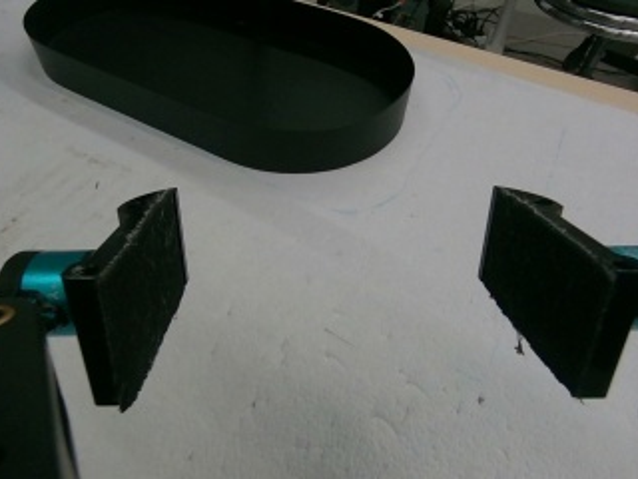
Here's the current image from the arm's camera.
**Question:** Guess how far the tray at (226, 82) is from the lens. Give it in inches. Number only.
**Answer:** 12.0

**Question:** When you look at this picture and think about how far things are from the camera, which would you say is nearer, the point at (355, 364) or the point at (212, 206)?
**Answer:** point at (355, 364)

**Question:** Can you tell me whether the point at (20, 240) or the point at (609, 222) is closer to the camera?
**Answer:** point at (20, 240)

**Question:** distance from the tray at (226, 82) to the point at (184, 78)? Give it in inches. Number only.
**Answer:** 1.2

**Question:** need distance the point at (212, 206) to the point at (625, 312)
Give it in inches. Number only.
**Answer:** 7.4

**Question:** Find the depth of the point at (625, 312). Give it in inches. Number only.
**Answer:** 3.0

